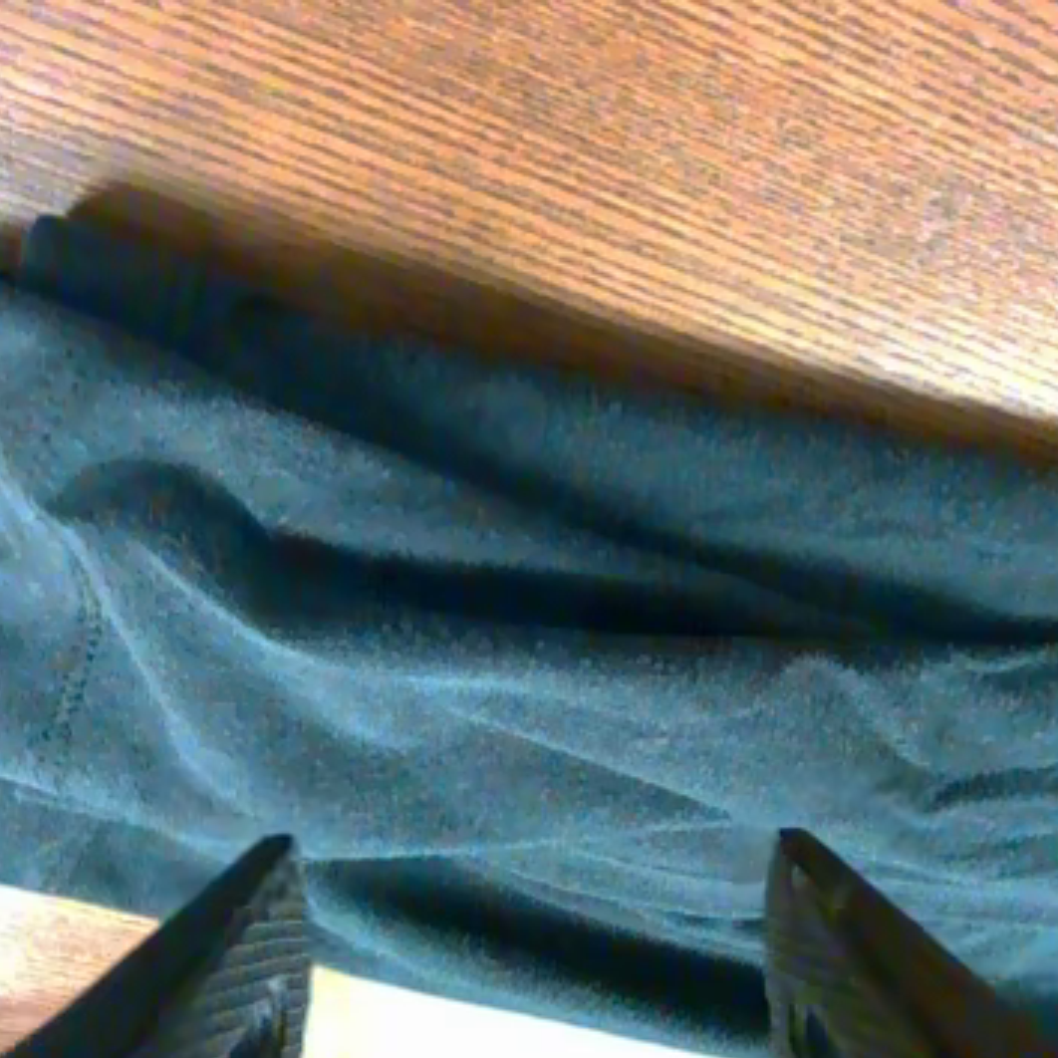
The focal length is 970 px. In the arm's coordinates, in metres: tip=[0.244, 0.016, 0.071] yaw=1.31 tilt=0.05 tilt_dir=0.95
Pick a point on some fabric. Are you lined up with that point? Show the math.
Fabric: at (632, 659)
Going straight down, the gripper lands at: (522, 554)
Offset right in the image ≈ 0.018 m
Offset up in the image ≈ -0.016 m
Image right, in the arm's axes = (cos(yaw), sin(yaw)) = (cos(1.31), sin(1.31)) = (0.258, 0.966)
Image up, in the arm's axes = (-sin(yaw), cos(yaw)) = (-0.966, 0.258)
Move = offset right × image right + offset up × image up = 0.018 × (0.258, 0.966) + (-0.016) × (-0.966, 0.258) = (0.020, 0.013) m
Target = tip + move = (0.244, 0.016) + (0.020, 0.013) = (0.264, 0.029) m
Distance to move = √(0.020² + 0.013²) = 0.024 m
Lined up (within 0.02 m)? 0.024 ≥ 0.02, so no
